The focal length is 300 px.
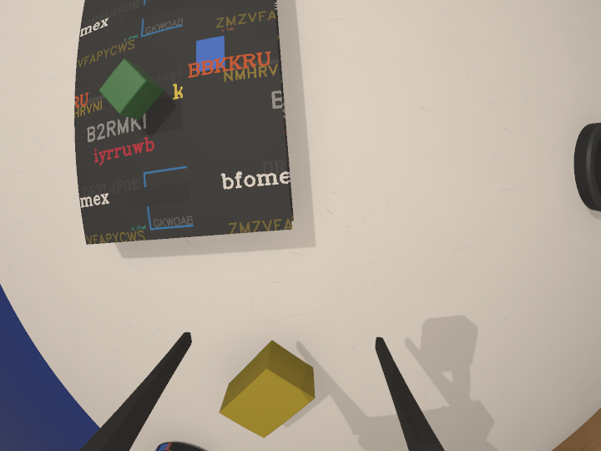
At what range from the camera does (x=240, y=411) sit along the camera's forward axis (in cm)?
19.5

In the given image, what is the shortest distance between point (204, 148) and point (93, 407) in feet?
1.067

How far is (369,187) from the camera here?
207 millimetres

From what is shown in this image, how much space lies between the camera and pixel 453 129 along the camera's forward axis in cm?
19.9

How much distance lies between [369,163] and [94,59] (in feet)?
0.699

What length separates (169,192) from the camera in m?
0.174

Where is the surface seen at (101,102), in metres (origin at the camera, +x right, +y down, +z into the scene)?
(-0.136, -0.084, 0.164)

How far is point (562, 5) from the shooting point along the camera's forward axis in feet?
0.560

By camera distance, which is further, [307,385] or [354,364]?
[354,364]

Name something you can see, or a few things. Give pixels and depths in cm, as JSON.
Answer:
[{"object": "block", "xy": [130, 90], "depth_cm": 14.0}, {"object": "book", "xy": [190, 129], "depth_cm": 16.8}, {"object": "box", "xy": [269, 390], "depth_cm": 19.1}]

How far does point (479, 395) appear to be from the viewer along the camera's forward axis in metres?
0.241

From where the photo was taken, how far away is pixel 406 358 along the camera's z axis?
23.1 centimetres

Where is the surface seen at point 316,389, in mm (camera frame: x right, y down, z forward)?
(14, 142, 236)

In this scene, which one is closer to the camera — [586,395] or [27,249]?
[27,249]

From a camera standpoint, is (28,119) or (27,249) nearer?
(28,119)

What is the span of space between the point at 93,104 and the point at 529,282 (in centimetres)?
38.3

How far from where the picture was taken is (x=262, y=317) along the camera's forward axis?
0.224m

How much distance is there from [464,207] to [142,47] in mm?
258
